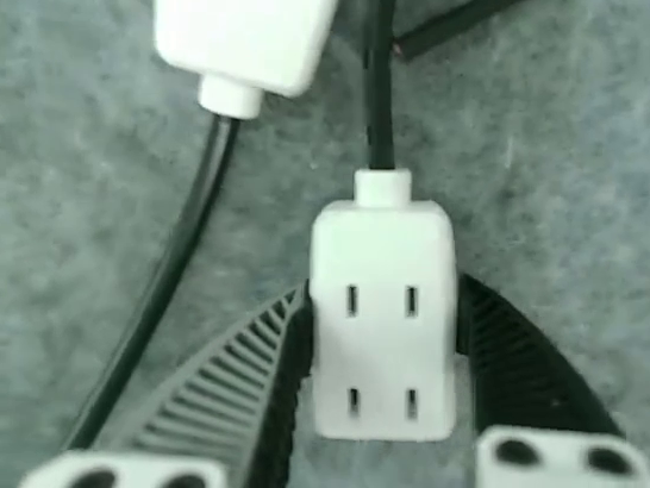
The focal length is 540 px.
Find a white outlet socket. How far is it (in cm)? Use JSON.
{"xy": [381, 364], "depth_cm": 10.9}
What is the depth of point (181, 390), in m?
0.088
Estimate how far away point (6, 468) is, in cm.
12.1
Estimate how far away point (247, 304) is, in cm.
12.5
